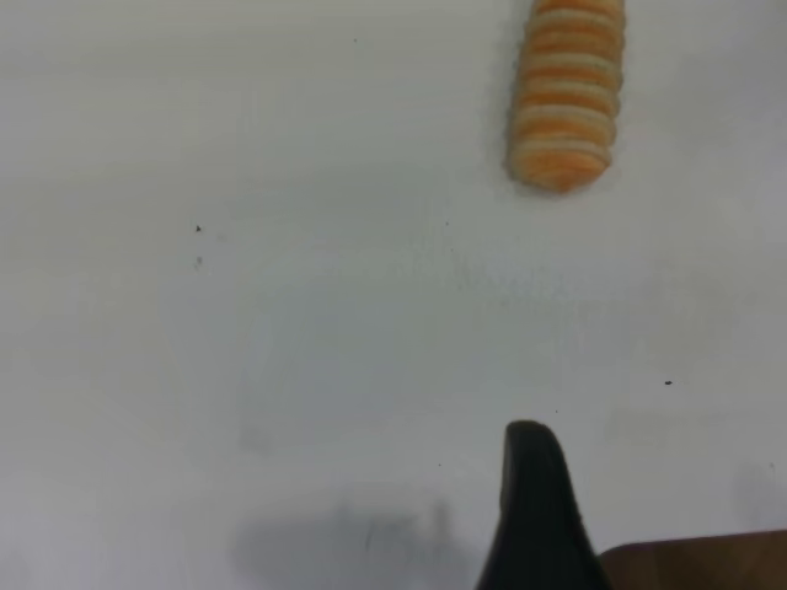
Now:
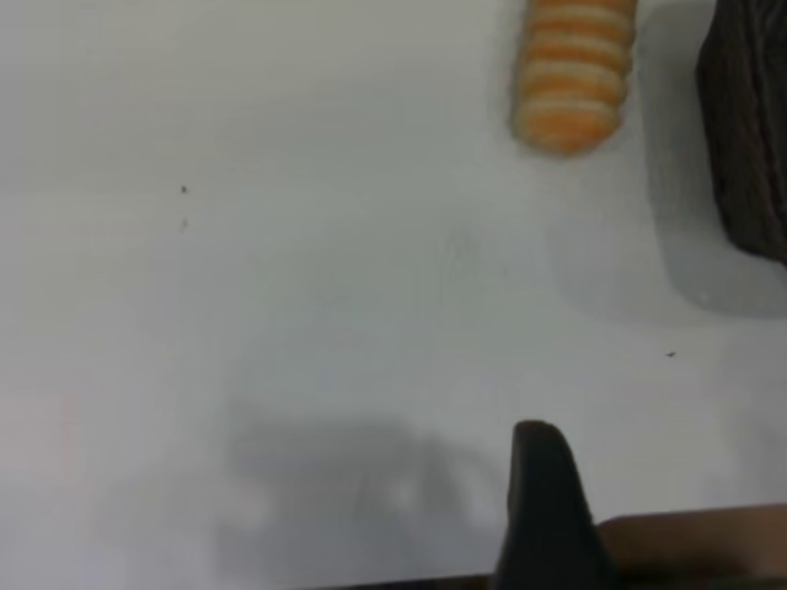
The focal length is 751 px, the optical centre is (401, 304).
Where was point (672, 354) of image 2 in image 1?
[669, 382]
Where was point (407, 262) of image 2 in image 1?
[409, 296]
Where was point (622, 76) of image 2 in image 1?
[611, 118]
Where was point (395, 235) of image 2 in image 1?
[397, 270]
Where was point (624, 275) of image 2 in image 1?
[619, 307]
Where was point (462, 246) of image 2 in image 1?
[462, 280]
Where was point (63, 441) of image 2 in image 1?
[73, 472]
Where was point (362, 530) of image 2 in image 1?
[366, 560]
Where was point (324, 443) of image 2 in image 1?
[328, 472]
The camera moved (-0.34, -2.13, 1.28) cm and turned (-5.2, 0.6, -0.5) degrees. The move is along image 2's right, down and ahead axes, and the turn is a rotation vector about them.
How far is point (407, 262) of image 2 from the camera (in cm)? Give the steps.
In image 1: (409, 296)
Lens distortion: small
Without the rotation = (409, 296) rotated by (5.2, -0.6, 0.5) degrees = (402, 228)
Shift in y = 228 − 262 = -34 px
Pixels from centre = 228 − 304 = -76 px
Depth = (focal length × move down − pixels from centre × move ahead) / shift = (751 × (-2.13) − (-76) × 1.28) / (-34) = (-1599.63 − (-97.28)) / (-34) = -1502.35 / (-34) = 44.2 cm
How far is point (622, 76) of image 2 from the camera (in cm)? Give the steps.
In image 1: (611, 118)
Lens distortion: small
Without the rotation = (611, 118) rotated by (5.2, -0.6, 0.5) degrees = (610, 46)
Shift in y = 46 − 76 = -30 px
Pixels from centre = 46 − 304 = -258 px
Depth = (focal length × move down − pixels from centre × move ahead) / shift = (751 × (-2.13) − (-258) × 1.28) / (-30) = (-1599.63 − (-330.24)) / (-30) = -1269.39 / (-30) = 42.3 cm
